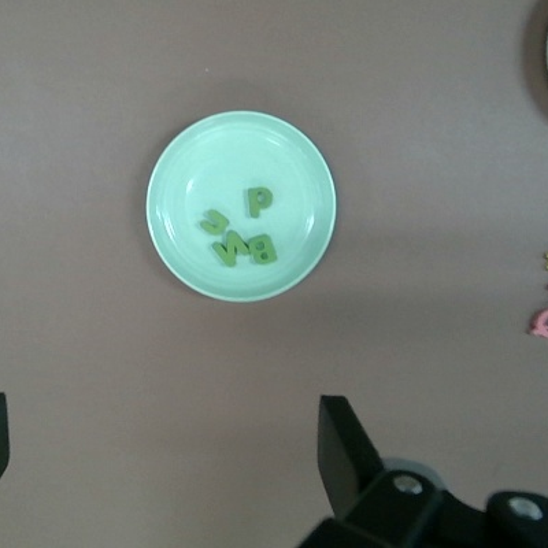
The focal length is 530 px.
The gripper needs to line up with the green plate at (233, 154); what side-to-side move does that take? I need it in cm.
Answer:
Right: 5.0 cm
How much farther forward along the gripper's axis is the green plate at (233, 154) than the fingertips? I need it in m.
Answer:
About 0.422 m
